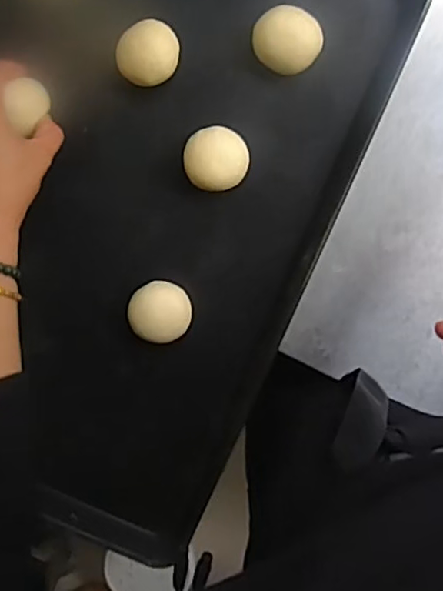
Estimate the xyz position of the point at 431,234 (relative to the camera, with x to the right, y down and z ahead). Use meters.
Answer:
(0.191, -0.059, 0.552)

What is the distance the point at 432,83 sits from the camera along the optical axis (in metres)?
0.52

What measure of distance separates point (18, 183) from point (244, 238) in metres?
0.22

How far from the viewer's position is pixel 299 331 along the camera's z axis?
578 mm

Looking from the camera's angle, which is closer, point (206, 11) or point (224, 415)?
point (206, 11)

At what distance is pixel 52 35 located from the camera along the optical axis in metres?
0.50

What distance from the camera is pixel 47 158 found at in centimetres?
47.4

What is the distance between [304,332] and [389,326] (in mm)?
80

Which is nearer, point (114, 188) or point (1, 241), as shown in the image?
point (1, 241)

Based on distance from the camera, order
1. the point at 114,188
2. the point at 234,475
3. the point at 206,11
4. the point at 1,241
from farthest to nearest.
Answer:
the point at 234,475
the point at 114,188
the point at 206,11
the point at 1,241

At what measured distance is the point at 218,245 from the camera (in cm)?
55.8

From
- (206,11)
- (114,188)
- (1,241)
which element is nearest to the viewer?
(1,241)

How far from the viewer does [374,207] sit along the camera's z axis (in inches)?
21.58

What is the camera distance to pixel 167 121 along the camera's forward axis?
0.53 meters

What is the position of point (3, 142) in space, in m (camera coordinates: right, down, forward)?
(-0.176, -0.123, 0.445)

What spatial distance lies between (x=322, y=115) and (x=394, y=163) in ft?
0.26

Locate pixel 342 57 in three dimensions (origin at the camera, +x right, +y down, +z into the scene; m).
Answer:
(0.107, -0.212, 0.503)

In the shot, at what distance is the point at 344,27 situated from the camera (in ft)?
1.62

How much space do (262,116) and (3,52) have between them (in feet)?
0.82

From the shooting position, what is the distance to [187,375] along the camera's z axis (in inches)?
22.66

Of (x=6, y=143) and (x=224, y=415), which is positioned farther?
(x=224, y=415)

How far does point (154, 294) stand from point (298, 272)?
0.13 m

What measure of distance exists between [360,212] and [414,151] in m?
0.07
